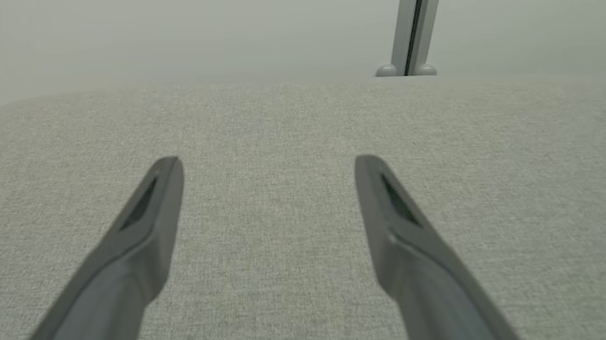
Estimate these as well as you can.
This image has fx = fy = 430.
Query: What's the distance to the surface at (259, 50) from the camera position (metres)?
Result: 0.787
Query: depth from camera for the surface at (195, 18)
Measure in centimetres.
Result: 74.2
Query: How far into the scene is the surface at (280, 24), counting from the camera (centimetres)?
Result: 76.2
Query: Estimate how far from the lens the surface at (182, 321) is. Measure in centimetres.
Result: 23.1
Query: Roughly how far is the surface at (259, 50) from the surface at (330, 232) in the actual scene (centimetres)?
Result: 57.9
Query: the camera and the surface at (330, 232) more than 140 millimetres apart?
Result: yep
